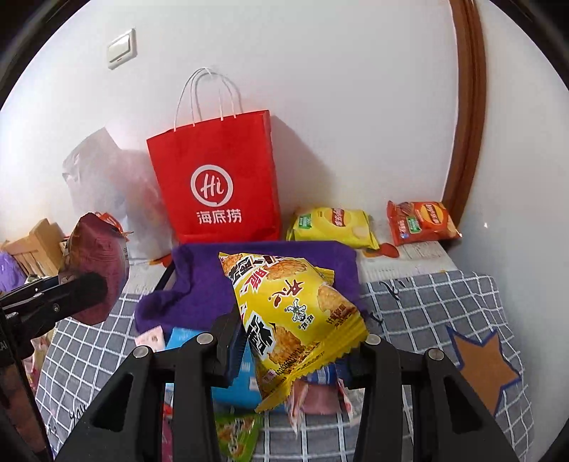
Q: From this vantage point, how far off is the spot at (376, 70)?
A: around 0.318 m
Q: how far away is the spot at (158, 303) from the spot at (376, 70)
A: around 0.608 m
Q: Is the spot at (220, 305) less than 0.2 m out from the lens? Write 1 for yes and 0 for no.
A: 0
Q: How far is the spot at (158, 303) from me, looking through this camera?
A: around 0.320 m
